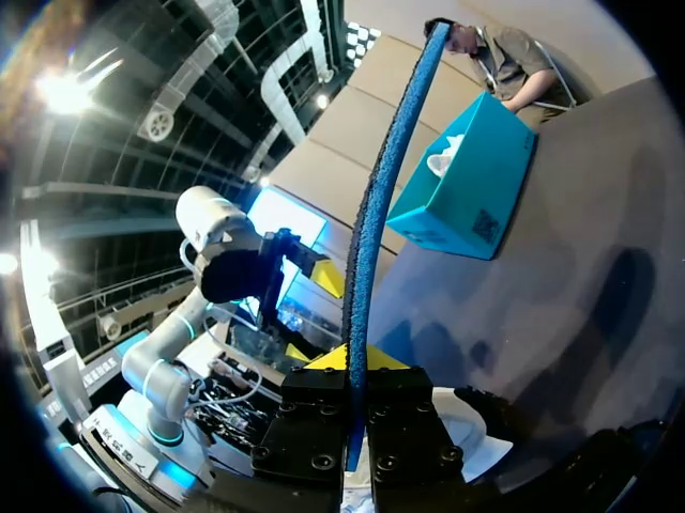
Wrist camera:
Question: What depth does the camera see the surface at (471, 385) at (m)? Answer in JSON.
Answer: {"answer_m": 0.223}

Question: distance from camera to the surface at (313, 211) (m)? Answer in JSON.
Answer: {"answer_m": 1.861}

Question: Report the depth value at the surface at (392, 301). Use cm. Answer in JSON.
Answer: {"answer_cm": 67.4}

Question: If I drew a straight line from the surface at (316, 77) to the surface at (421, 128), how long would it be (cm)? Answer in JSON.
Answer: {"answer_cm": 487.4}

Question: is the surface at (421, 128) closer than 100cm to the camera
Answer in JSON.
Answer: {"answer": false}

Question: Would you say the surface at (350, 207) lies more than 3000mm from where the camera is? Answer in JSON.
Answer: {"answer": false}

